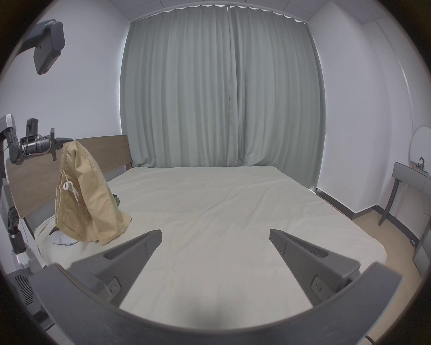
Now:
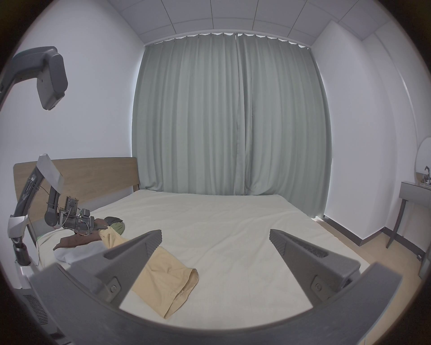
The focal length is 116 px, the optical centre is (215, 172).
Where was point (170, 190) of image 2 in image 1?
[163, 165]
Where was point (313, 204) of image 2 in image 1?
[306, 175]
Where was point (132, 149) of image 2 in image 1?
[121, 126]
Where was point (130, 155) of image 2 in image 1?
[120, 133]
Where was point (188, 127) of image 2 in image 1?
[179, 99]
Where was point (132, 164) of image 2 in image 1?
[122, 142]
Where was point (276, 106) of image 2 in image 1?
[269, 77]
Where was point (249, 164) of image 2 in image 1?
[242, 135]
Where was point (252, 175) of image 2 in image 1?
[246, 146]
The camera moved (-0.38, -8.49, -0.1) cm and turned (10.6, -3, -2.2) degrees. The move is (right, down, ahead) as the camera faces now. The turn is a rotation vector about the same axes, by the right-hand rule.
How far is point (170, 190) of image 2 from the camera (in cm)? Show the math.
Match in image 1: (163, 165)
Lens distortion: small
Corrected for the turn = (163, 165) rotated by (-10.6, 3, 2.2) degrees = (170, 185)
Parallax in y = 185 − 190 = -5 px, too small to triangulate
Depth by eye ≈ 154.8 cm
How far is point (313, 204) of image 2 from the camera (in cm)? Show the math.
Match in image 1: (306, 175)
Lens distortion: too large to triangulate
Depth by eye ≈ 131.5 cm
